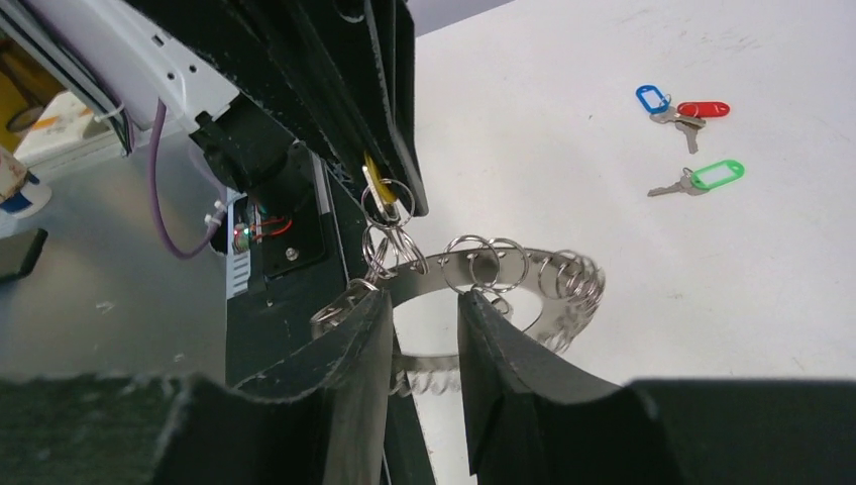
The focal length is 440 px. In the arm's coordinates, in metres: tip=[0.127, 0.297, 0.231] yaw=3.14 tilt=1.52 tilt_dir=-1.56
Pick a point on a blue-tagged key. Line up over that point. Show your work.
Blue-tagged key: at (651, 98)
Where the gripper would land: (499, 441)
Offset right in the picture ≈ 0.200 m
Offset up in the picture ≈ 0.338 m
Picture right, in the arm's axes = (cos(yaw), sin(yaw)) = (cos(3.14), sin(3.14)) = (-1.000, 0.002)
Picture up, in the arm's axes = (-sin(yaw), cos(yaw)) = (-0.002, -1.000)
Move = offset right × picture right + offset up × picture up = 0.200 × (-1.000, 0.002) + 0.338 × (-0.002, -1.000) = (-0.201, -0.338) m
Target = tip + move = (0.127, 0.297) + (-0.201, -0.338) = (-0.074, -0.041) m
Length of the move = √((-0.201)² + (-0.338)²) = 0.393 m
Lined up to begin with (within 0.02 m)? 0.393 ≥ 0.02, so no
